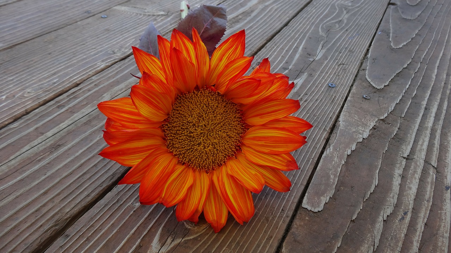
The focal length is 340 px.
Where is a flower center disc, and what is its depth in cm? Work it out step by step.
Pixel: (204, 129)
Endpoints: (177, 158), (230, 101)
Span in the image = sqrt((230 - 177)^2 + (158 - 101)^2) = 78 px
Physical span ≈ 5.6 cm
Depth = focal length * physical span / span in the image = 340 * 5.6 / 78 = 24.4 cm
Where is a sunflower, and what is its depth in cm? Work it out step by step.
Pixel: (204, 130)
Endpoints: (99, 104), (298, 147)
Span in the image = sqrt((298 - 99)^2 + (147 - 104)^2) = 204 px
Physical span ≈ 14.2 cm
Depth = focal length * physical span / span in the image = 340 * 14.2 / 204 = 23.7 cm
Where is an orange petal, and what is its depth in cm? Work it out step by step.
Pixel: (132, 149)
Endpoints: (101, 156), (164, 140)
Span in the image = sqrt((164 - 101)^2 + (156 - 140)^2) = 65 px
Physical span ≈ 4.3 cm
Depth = focal length * physical span / span in the image = 340 * 4.3 / 65 = 22.5 cm
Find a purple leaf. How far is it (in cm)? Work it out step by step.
Pixel: (205, 25)
Endpoints: (178, 24), (226, 24)
Span in the image = 226 - 178 = 48 px
Physical span ≈ 4.2 cm
Depth = focal length * physical span / span in the image = 340 * 4.2 / 48 = 29.8 cm
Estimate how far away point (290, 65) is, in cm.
42.0
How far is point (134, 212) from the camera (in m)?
0.26
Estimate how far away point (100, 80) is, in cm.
38.2
